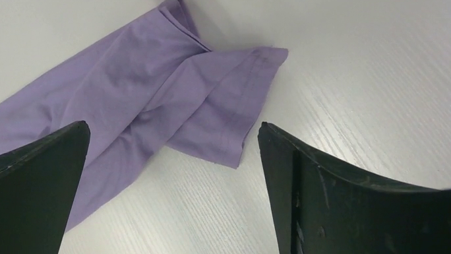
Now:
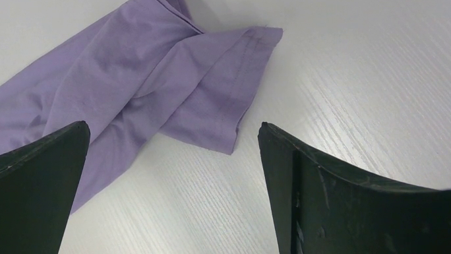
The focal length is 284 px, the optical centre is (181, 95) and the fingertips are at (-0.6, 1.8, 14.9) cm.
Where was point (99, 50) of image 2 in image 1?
[110, 65]
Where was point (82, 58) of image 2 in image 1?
[93, 73]
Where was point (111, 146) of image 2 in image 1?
[119, 158]
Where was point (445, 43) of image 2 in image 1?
[444, 64]
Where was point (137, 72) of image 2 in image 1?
[146, 87]
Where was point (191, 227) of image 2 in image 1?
[196, 240]
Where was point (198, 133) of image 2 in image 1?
[205, 147]
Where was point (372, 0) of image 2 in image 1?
[374, 21]
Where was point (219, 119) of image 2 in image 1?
[225, 133]
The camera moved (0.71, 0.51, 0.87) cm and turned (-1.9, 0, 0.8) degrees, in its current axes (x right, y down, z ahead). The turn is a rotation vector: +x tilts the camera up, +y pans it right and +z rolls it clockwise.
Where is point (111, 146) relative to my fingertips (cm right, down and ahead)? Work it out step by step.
In image 1: (119, 158)
Lens distortion: small
Without the rotation = (119, 158) rotated by (1.9, 0, -0.8) degrees = (120, 149)
Parallax in x = 120 - 111 = 9 px, too small to triangulate
Depth by eye ≈ 29.8 cm
Right of the camera = (x - centre x) × depth / focal length = (111 - 181) × 29.8 / 284 = -7.3 cm
Down from the camera = (y - centre y) × depth / focal length = (146 - 95) × 29.8 / 284 = 5.4 cm
Offset = (right, down, depth) - fingertips = (-7.3, 5.4, 29.8) - (-0.6, 1.8, 14.9) = (-6.7, 3.6, 14.9) cm
Between the fingers? no
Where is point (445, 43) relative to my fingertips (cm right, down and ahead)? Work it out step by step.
In image 1: (444, 64)
Lens distortion: small
Without the rotation = (444, 64) rotated by (1.9, 0, -0.8) degrees = (445, 51)
Parallax in y = 51 - 43 = 8 px, too small to triangulate
Depth by eye ≈ 20.6 cm
Right of the camera ≈ 19.5 cm
Down from the camera ≈ -3.8 cm
Offset = (right, down, depth) - fingertips = (19.5, -3.8, 20.6) - (-0.6, 1.8, 14.9) = (20.1, -5.6, 5.7) cm
Between the fingers? no
